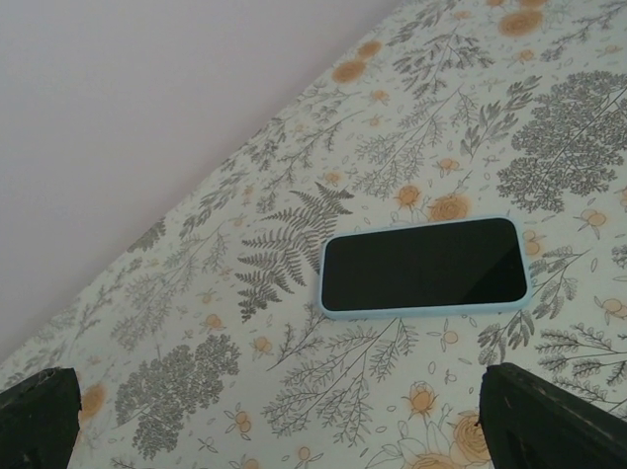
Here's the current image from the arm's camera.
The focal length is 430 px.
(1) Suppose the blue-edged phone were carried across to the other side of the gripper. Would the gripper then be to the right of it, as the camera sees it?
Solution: yes
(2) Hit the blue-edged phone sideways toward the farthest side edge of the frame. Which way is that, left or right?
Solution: left
